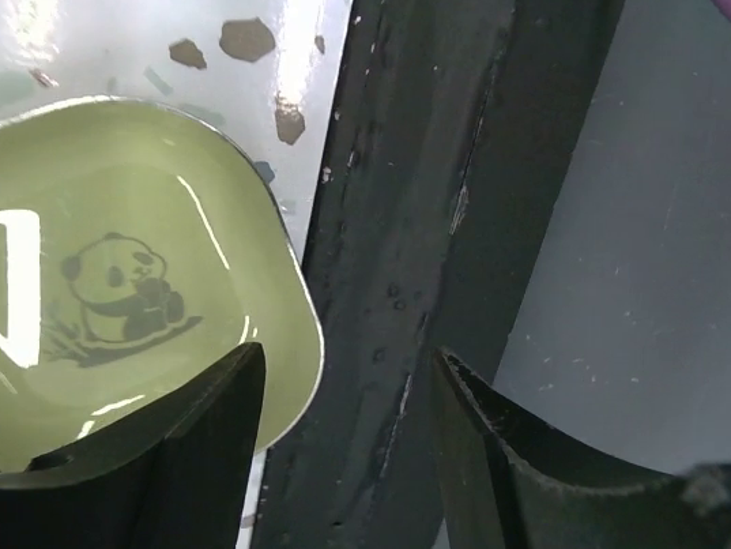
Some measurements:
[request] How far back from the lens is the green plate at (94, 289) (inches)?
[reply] Approximately 8.0 inches.
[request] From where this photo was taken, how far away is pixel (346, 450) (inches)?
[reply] The depth is 10.6 inches.
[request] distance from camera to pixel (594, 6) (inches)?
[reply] Approximately 8.4 inches.
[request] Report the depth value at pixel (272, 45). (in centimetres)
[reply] Around 18.9 centimetres.
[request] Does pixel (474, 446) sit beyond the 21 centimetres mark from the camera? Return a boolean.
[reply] false
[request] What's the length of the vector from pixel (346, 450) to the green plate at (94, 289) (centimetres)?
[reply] It's about 14.2 centimetres.
